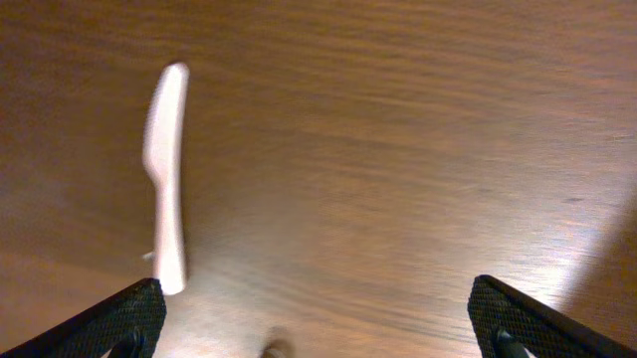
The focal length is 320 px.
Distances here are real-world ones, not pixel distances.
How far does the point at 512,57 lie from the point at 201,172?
0.662 feet

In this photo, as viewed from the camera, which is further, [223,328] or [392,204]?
[223,328]

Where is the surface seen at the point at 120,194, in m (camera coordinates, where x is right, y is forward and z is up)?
(-0.150, 0.242, -0.011)

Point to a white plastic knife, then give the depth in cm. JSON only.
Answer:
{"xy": [167, 179], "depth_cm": 22.9}

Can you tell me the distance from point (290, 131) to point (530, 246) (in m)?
0.17

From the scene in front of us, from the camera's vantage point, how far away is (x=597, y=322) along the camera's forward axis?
21.4 cm

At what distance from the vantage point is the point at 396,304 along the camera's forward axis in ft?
0.77

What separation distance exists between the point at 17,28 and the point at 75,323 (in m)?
0.25

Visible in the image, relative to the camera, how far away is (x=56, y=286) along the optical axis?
28.7cm

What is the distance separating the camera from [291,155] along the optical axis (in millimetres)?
210

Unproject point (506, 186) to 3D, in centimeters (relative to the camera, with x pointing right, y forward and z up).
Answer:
(11.2, 19.4, -0.4)

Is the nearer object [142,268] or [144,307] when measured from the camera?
[144,307]

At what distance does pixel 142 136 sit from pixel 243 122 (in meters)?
0.07

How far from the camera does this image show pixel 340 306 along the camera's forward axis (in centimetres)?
24.4

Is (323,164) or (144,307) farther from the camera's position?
(323,164)

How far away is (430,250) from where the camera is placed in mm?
216

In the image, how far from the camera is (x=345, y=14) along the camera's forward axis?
0.18 meters

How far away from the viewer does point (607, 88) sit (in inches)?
6.63
